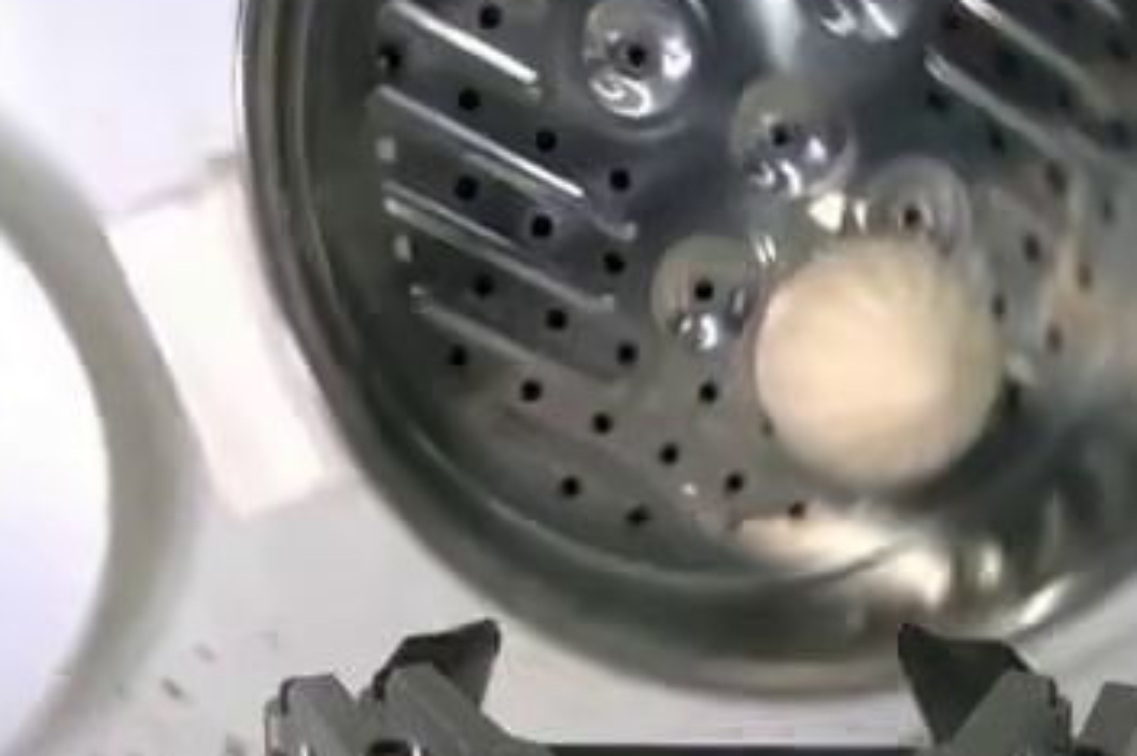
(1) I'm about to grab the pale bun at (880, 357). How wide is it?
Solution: 7.0 centimetres.
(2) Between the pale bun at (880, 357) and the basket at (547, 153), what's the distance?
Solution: 11.4 centimetres.
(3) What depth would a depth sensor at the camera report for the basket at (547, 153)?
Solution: 31.2 centimetres.
